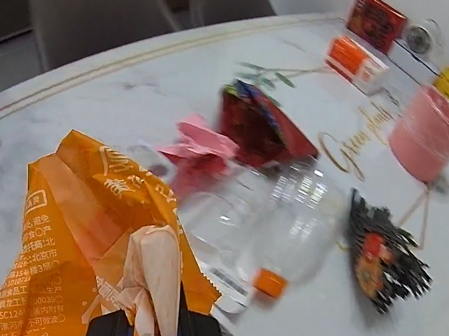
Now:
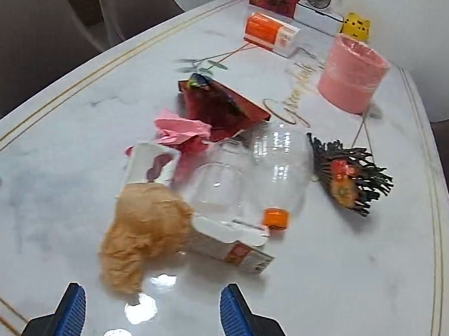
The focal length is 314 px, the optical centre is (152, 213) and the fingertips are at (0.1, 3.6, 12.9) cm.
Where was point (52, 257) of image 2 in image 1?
[10, 240]
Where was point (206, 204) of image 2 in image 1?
[194, 239]
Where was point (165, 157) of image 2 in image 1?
[162, 169]
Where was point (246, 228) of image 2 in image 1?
[223, 285]
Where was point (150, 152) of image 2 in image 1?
[146, 159]
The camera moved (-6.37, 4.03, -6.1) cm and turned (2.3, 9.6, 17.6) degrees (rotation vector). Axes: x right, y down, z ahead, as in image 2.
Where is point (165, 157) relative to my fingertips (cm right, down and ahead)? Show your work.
In image 1: (162, 169)
Lens distortion: small
With the camera's turn undone = (162, 169) rotated by (-2.3, -9.6, -17.6) degrees = (98, 188)
Disparity in x = 98 − 165 = -67 px
Pixels from centre = 98 − 152 = -54 px
Depth = (focal length × move right − pixels from centre × move ahead) / disparity = (314 × (-6.37) − (-54) × (-6.1)) / (-67) = (-2000.18 − 329.4) / (-67) = -2329.58 / (-67) = 34.8 cm
Right of the camera = (x − centre x) × depth / focal length = (165 − 152) × 34.8 / 314 = 1.4 cm
Down from the camera = (y − centre y) × depth / focal length = (157 − 213) × 34.8 / 314 = -6.2 cm
Offset = (right, down, depth) − fingertips = (1.4, -6.2, 34.8) − (0.1, 3.6, 12.9) = (1.3, -9.8, 21.9) cm
Between the fingers? no
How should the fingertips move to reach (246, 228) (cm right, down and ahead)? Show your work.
In image 1: (223, 285)
Lens distortion: small
With the camera's turn undone = (223, 285) rotated by (-2.3, -9.6, -17.6) degrees = (190, 279)
Disparity in x = 190 − 246 = -56 px
Pixels from centre = 190 − 152 = 38 px
Depth = (focal length × move right − pixels from centre × move ahead) / disparity = (314 × (-6.37) − 38 × (-6.1)) / (-56) = (-2000.18 − (-231.8)) / (-56) = -1768.38 / (-56) = 31.6 cm
Right of the camera ≈ 9.7 cm
Down from the camera ≈ 1.6 cm
Offset = (right, down, depth) − fingertips = (9.7, 1.6, 31.6) − (0.1, 3.6, 12.9) = (9.6, -2.0, 18.7) cm
Between the fingers? no
